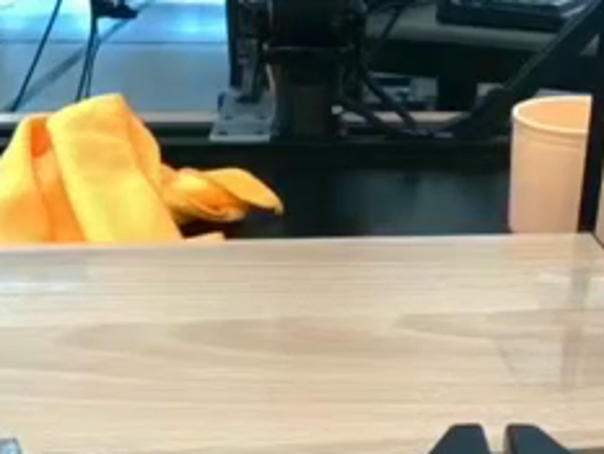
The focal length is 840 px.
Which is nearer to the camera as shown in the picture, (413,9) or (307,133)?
(307,133)

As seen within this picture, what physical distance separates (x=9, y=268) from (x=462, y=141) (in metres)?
0.448

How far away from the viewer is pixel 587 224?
0.468 m

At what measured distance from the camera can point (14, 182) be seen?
0.573 m

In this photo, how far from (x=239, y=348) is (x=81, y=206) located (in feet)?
0.779

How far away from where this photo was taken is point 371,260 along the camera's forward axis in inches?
16.90

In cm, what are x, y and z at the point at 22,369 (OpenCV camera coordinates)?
(-10.7, 5.6, 33.9)

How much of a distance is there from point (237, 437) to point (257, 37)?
480 millimetres

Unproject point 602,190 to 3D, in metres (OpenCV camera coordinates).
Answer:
(0.184, -0.023, 0.500)

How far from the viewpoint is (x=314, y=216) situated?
624mm

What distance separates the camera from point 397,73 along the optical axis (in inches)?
41.97

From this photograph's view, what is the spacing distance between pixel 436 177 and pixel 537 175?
0.657 ft

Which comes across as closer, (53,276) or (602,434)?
(602,434)

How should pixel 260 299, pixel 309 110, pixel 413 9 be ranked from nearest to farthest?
pixel 260 299 < pixel 309 110 < pixel 413 9

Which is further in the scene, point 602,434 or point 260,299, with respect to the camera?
point 260,299

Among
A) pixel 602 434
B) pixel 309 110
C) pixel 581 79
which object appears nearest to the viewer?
pixel 602 434

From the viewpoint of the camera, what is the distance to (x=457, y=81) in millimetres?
1035

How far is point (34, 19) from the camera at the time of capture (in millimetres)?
6444

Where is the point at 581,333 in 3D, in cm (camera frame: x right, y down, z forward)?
(12.0, 4.5, 34.5)

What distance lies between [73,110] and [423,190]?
0.262m

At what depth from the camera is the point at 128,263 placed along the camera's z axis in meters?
0.435

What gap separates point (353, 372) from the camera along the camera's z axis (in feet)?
1.069

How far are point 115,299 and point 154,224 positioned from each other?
0.520ft
